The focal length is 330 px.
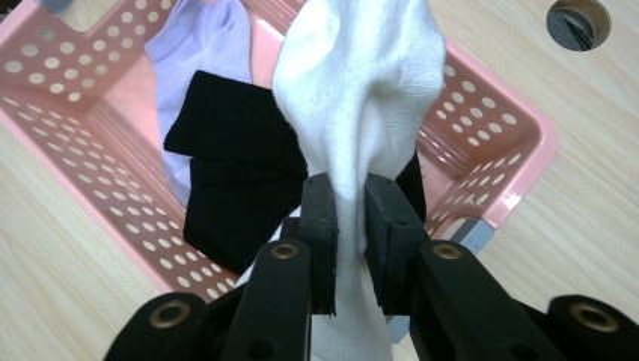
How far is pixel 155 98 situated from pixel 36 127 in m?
0.08

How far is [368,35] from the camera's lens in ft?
0.30

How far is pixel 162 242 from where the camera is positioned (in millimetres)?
210

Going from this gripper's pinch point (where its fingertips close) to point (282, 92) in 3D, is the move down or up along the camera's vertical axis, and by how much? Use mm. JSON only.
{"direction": "up", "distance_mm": 35}

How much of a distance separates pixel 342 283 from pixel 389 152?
48 millimetres

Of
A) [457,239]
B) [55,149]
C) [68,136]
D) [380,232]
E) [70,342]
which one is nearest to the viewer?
[380,232]

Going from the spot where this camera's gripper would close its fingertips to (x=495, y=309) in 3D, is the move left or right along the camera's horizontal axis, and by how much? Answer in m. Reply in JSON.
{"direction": "right", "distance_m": 0.020}

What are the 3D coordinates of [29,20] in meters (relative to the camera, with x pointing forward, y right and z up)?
(0.204, -0.181, 0.100)

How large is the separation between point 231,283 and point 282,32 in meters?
0.20

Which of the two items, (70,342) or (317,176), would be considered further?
(70,342)

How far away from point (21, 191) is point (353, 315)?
31.9 centimetres

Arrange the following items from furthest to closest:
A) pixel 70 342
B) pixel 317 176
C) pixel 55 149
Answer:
pixel 70 342
pixel 55 149
pixel 317 176

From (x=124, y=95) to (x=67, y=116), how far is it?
0.04m

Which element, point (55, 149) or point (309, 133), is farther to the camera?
point (55, 149)

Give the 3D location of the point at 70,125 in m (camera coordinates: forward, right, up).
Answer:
(0.246, -0.189, 0.041)

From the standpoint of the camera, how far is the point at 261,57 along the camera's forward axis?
0.904 ft

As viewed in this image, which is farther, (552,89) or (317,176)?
(552,89)

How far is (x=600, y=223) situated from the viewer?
24.6 centimetres

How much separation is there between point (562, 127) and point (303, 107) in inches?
9.90

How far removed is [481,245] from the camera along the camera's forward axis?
0.17 meters

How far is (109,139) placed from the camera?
27.3 cm

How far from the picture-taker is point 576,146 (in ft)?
0.83

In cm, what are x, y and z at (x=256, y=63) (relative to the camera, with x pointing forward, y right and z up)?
(27.5, -5.2, 9.8)

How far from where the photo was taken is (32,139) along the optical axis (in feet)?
0.64

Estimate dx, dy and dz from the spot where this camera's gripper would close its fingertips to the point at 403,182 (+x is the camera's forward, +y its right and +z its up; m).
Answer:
(0.129, 0.053, 0.005)

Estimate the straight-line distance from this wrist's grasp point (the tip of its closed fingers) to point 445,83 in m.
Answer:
0.14

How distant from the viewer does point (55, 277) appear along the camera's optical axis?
0.27 metres
